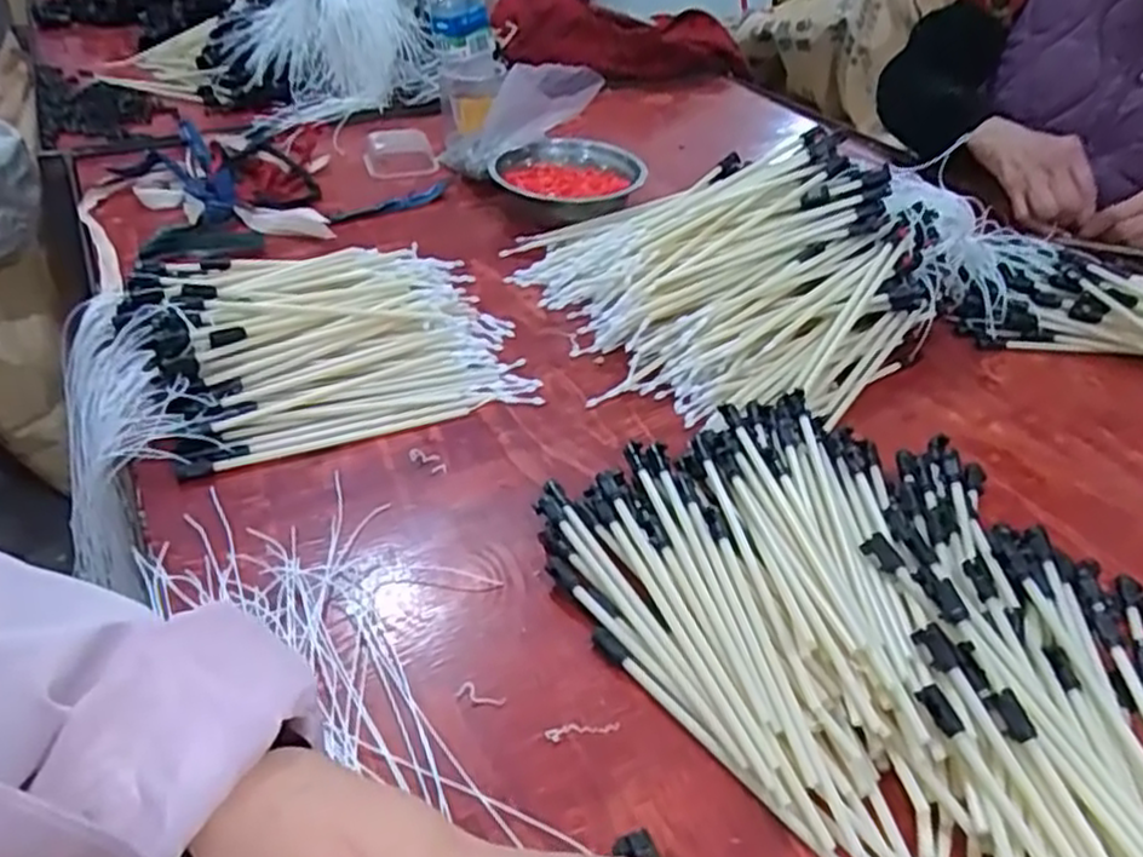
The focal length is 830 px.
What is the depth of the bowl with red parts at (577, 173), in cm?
89.5
